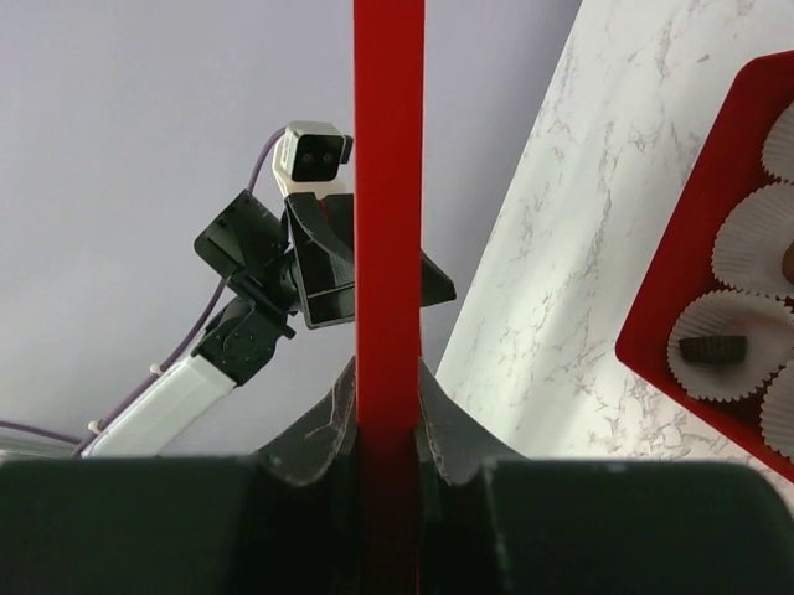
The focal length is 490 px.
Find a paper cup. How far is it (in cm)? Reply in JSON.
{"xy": [759, 319], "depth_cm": 28.8}
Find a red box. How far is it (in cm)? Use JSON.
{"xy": [726, 172], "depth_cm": 30.0}
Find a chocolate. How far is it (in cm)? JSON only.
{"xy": [721, 350], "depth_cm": 29.9}
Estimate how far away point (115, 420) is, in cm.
48.2
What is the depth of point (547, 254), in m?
0.567
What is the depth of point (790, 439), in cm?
24.3
